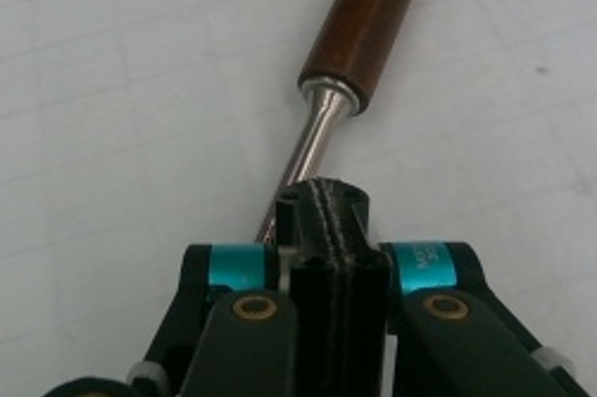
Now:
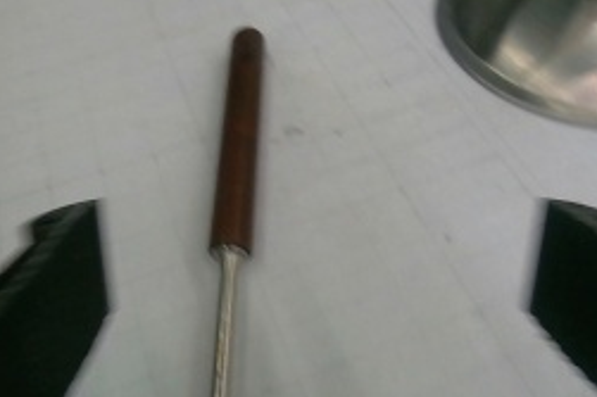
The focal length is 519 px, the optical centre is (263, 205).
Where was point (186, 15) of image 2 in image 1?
out of view
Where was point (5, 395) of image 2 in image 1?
on the gripper
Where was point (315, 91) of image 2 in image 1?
out of view
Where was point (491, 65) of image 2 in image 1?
out of view
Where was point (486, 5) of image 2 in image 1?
out of view
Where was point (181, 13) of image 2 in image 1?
out of view
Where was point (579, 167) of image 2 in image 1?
out of view
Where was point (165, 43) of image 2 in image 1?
out of view
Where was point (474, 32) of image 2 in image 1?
out of view
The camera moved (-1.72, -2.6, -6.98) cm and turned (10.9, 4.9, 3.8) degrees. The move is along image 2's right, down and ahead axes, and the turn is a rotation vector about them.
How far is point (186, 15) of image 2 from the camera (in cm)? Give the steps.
Same point in image 1: out of view, so can't triangulate
Depth by eye ~ 28.8 cm
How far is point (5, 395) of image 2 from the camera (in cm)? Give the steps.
Same point in image 1: it moves with the camera, so can't triangulate
Depth by eye ~ 6.7 cm
